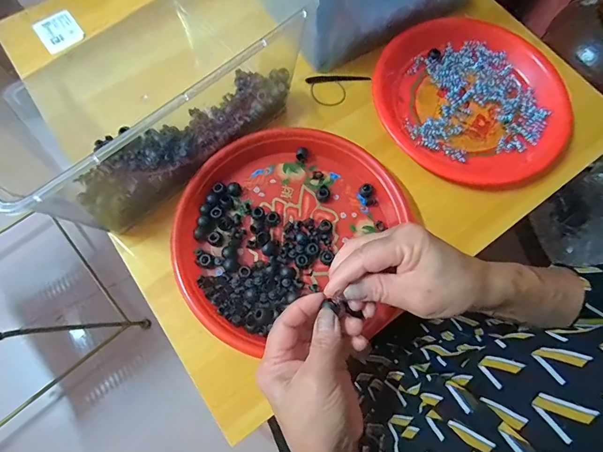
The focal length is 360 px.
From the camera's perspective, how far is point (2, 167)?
0.91m

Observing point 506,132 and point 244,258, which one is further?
point 506,132

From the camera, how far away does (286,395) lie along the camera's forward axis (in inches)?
9.86

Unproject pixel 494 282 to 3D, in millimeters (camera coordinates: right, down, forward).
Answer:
(140, 41, 260)

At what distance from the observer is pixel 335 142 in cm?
39.7

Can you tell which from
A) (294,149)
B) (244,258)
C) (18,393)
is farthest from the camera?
(18,393)

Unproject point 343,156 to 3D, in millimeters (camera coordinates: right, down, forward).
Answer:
(47, -78, 400)

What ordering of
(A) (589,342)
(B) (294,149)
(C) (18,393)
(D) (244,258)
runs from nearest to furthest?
(A) (589,342), (D) (244,258), (B) (294,149), (C) (18,393)

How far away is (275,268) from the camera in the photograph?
0.36 meters

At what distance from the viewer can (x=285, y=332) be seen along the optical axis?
0.899 ft

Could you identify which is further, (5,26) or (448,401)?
(5,26)

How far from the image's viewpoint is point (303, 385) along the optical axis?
24.6 cm

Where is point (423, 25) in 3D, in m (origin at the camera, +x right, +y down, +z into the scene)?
(0.156, -0.257, 0.458)

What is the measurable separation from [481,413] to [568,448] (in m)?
0.04

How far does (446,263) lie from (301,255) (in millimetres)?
156

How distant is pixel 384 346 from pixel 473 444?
19.7 cm

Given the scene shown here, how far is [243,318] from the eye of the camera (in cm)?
34.5

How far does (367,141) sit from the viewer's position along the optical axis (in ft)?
1.38

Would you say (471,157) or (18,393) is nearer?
(471,157)

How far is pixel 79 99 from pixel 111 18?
0.441ft

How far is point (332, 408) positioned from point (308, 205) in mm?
213

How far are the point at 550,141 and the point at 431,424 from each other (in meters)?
0.37

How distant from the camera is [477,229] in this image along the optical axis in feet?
1.36
